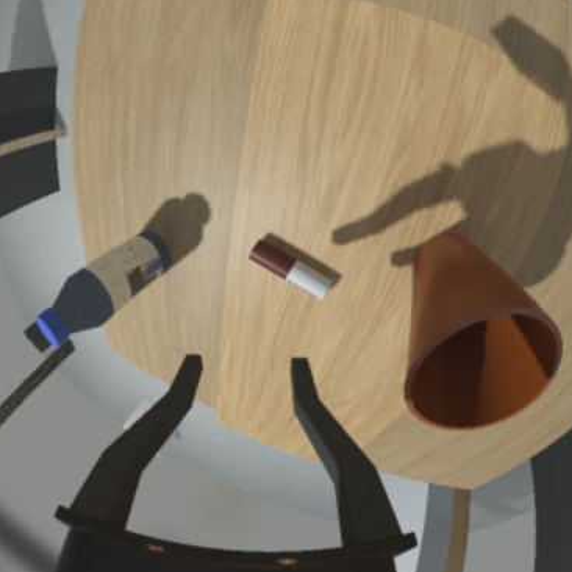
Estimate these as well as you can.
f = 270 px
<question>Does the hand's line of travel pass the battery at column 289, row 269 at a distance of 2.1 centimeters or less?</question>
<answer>Nope</answer>
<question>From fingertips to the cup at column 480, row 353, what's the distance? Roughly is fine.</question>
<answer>Approximately 14 centimeters</answer>
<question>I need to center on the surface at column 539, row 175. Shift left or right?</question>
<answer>Right</answer>
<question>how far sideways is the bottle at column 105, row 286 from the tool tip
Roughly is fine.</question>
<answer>Left 12 centimeters</answer>
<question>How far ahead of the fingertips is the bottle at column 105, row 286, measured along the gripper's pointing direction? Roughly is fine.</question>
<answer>Approximately 6 centimeters</answer>
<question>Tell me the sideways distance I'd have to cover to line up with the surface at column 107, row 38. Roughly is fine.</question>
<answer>Left 14 centimeters</answer>
